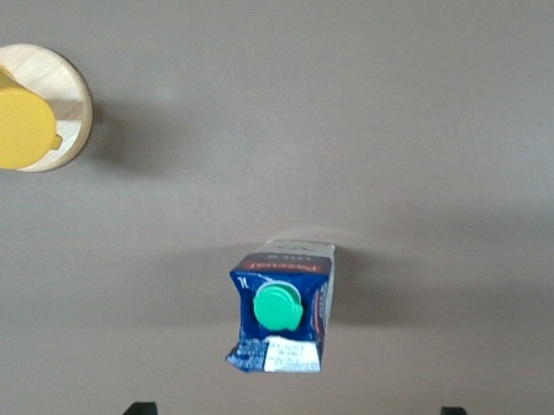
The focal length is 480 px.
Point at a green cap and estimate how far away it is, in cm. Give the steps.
Position in the image: (278, 301)
Opposite edges: (253, 306), (301, 306)
Size in the image = 301 - 253 = 48 px
Actual size: about 3.4 cm
Depth = focal length * actual size / size in the image = 480 * 3.4 / 48 = 34.0 cm
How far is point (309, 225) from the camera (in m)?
0.53
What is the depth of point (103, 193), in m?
0.53
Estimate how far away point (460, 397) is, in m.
0.55
